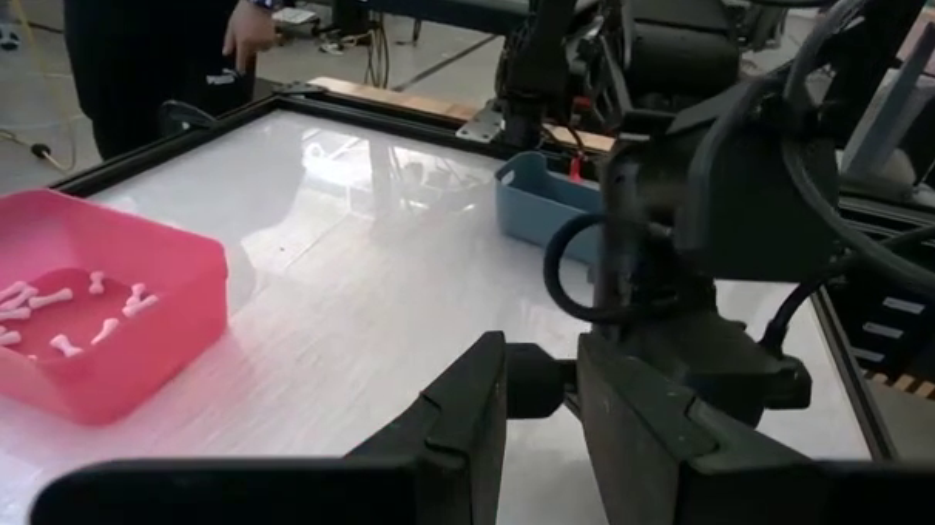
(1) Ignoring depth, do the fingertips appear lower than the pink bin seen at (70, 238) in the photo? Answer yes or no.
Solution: Yes
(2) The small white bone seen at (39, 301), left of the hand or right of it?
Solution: Left
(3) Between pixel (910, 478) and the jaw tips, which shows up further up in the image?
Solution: The jaw tips
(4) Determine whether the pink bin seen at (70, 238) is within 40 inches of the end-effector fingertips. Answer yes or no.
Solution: Yes
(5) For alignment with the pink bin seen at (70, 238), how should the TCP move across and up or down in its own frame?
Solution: 0.349 metres to the left, 0.057 metres down
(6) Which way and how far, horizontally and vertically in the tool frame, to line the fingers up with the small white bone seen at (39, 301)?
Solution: 0.347 metres to the left, 0.092 metres down
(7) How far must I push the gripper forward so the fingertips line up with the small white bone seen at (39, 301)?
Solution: About 0.234 metres
